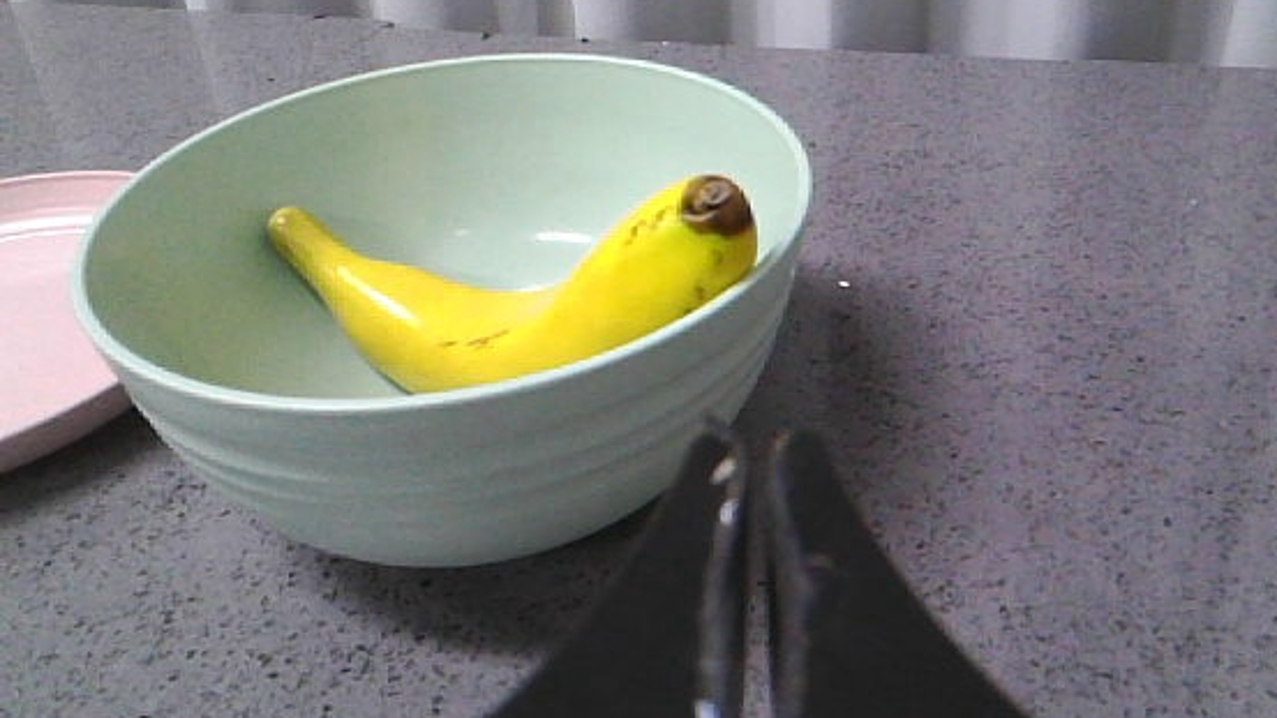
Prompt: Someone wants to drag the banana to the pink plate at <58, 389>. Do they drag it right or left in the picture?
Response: left

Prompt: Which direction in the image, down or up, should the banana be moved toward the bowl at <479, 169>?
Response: up

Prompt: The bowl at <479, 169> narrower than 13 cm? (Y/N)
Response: N

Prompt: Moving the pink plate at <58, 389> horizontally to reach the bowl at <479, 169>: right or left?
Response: right

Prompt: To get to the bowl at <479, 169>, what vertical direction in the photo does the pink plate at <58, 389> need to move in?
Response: up

